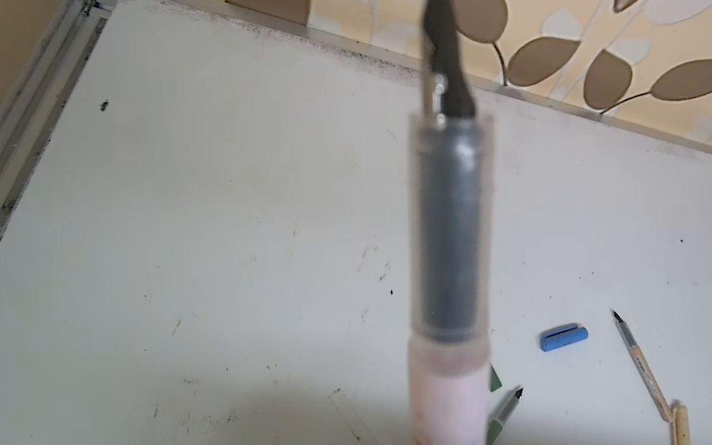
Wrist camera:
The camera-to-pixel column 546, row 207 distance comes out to 510 millimeters.
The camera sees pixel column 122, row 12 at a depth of 545 millimeters.
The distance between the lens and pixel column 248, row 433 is 381 millimeters.
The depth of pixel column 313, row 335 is 419 millimeters.
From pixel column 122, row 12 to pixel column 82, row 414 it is 388 millimeters.
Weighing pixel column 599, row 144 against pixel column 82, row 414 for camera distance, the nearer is pixel column 82, row 414.
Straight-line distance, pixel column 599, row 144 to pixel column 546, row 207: 150 millimeters.
